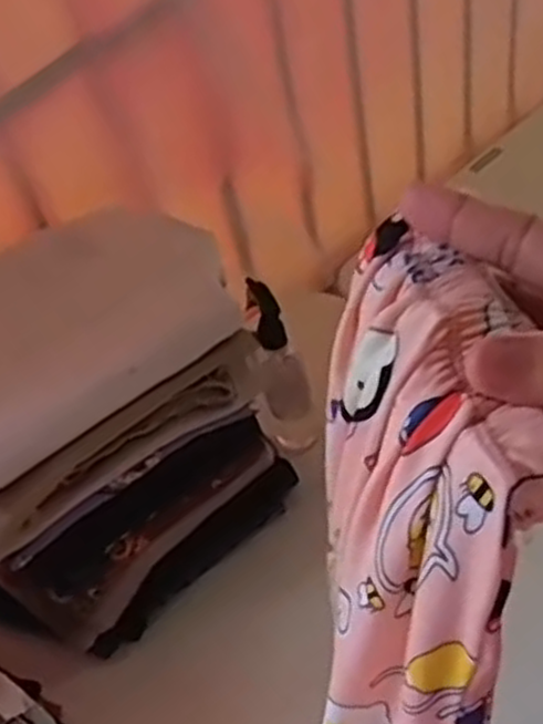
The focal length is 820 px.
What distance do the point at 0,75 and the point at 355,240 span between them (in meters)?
0.547

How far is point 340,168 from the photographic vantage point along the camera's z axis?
1.178 m

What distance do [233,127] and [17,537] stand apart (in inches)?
21.81

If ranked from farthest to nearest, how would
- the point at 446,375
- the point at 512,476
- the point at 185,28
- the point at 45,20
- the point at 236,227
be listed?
the point at 236,227
the point at 185,28
the point at 45,20
the point at 446,375
the point at 512,476

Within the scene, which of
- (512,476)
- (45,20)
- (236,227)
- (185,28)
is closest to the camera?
(512,476)

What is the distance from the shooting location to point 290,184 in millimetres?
1123

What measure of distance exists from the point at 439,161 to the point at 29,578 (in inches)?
35.80

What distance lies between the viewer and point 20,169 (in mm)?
866

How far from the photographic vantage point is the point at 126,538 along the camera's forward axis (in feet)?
2.448

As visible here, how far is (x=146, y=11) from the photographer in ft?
2.919

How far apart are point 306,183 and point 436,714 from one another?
3.174ft

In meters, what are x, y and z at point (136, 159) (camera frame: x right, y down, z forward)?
(-0.126, -0.190, 0.935)

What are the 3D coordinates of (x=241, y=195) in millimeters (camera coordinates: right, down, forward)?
(-27, -185, 1070)

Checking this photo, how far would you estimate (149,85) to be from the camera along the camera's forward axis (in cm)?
92.3

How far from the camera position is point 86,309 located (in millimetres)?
751

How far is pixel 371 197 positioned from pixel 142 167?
0.404m

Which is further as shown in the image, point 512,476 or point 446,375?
point 446,375

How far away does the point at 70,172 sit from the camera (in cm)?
89.5

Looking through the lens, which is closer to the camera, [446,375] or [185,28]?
[446,375]

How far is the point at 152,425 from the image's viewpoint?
726 mm

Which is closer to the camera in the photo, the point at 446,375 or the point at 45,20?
the point at 446,375

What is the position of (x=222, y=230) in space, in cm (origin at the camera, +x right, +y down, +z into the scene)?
(-4.9, -14.3, 106.2)
